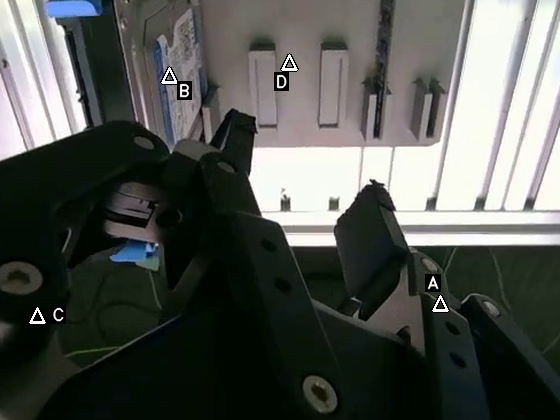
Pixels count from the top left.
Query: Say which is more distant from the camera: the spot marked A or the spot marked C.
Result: I'd go with the spot marked A.
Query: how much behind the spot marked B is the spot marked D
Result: 0.090 m behind.
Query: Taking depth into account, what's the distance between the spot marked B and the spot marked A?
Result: Close to 0.166 m.
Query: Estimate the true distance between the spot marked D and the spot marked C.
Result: Around 0.272 m, point to point.
